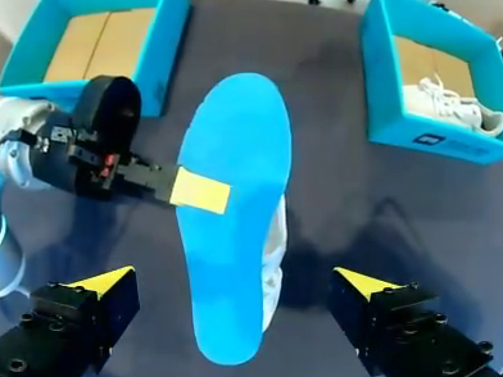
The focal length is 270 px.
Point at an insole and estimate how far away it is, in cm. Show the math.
Position in the image: (238, 135)
Endpoints: (177, 208), (268, 224)
Apparent span = √((268 - 177)² + (224 - 208)²) = 92 px
Physical span ≈ 7.0 cm
Distance from the camera = focal length · physical span / apparent span = 270 · 7.0 / 92 = 20.5 cm
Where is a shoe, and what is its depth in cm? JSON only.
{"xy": [429, 99], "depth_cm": 41.1}
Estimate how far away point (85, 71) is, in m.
0.532
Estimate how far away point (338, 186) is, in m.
0.469
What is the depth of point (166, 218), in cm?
47.3
